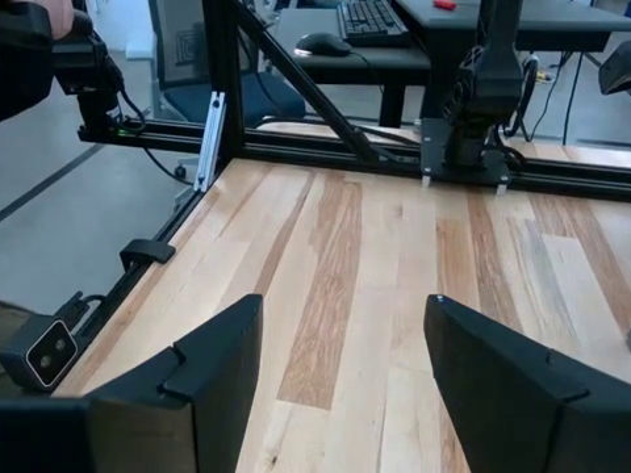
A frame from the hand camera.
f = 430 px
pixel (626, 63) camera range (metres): 0.275
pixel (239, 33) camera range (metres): 0.618
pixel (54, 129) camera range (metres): 2.780
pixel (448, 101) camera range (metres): 0.603
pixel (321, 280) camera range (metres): 0.471
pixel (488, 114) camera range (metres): 0.576
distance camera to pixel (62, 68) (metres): 0.643
